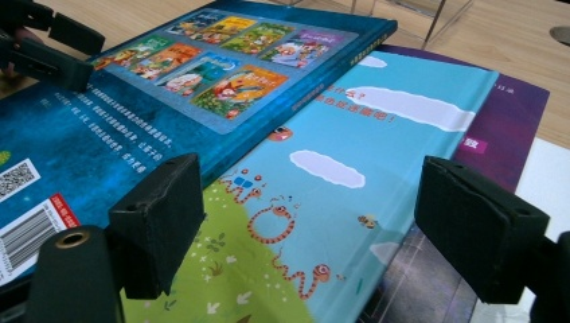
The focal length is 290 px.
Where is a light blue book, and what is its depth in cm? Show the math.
Position in the image: (336, 167)
Edges: (251, 152), (393, 255)
Apparent size = sqrt((393 - 251)**2 + (255 - 152)**2) = 175 px
True size ~ 8.1 cm
Depth = focal length * true size / apparent size = 290 * 8.1 / 175 = 13.4 cm
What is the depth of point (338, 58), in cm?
19.1
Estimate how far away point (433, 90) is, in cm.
16.4
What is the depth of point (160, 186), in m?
0.074
